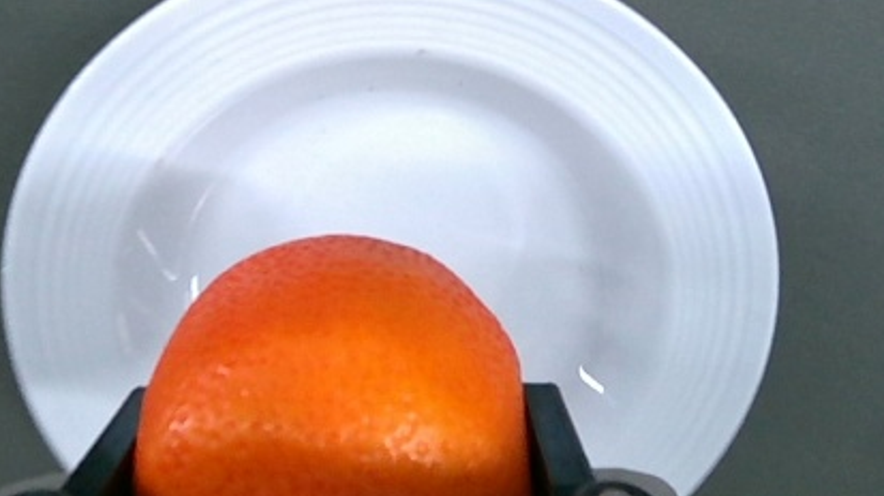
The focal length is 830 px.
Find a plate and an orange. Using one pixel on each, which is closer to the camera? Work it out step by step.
Plate: pixel (444, 97), depth ~ 23.8 cm
Orange: pixel (334, 486), depth ~ 11.6 cm
Compare the depths: 11.6 < 23.8
Closer: orange
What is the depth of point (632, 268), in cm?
24.9
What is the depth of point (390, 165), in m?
0.25
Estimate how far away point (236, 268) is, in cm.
14.9
